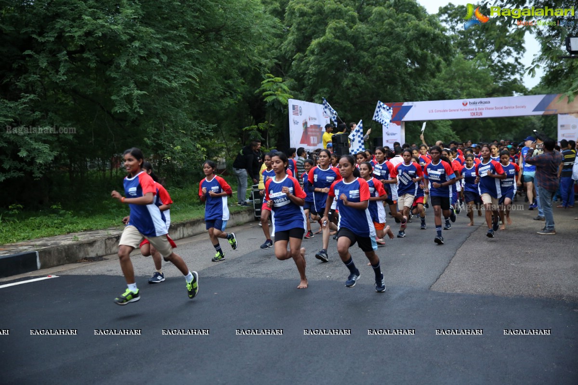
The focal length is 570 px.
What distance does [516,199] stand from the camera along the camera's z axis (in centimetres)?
2067

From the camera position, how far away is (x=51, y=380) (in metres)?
4.33

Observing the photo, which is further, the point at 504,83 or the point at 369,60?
the point at 504,83

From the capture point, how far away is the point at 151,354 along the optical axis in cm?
488

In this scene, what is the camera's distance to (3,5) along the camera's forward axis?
42.0 feet

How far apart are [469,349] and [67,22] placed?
443 inches

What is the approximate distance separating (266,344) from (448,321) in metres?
1.87

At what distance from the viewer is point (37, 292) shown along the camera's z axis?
24.5 feet

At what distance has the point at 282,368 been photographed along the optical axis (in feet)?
14.7

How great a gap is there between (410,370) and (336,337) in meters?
1.01

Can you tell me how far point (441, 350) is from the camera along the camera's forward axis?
4824 millimetres

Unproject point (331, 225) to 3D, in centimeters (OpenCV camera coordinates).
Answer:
(82, 64, 1110)

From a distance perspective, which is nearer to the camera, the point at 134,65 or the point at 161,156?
the point at 134,65

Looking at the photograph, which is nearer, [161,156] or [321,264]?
[321,264]

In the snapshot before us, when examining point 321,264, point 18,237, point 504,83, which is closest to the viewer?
point 321,264

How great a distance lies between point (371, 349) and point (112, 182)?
15.3 metres

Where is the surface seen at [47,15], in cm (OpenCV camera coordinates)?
(-553, -406, 1309)

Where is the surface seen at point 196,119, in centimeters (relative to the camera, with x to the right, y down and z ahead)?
(-325, -256, 2002)

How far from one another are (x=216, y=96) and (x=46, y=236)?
10.2 metres

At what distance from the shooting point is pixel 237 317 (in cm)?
595

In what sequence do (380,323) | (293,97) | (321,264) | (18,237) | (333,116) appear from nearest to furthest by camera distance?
(380,323)
(321,264)
(18,237)
(333,116)
(293,97)

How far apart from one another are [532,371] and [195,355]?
2.68 m

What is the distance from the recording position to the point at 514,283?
7312 millimetres
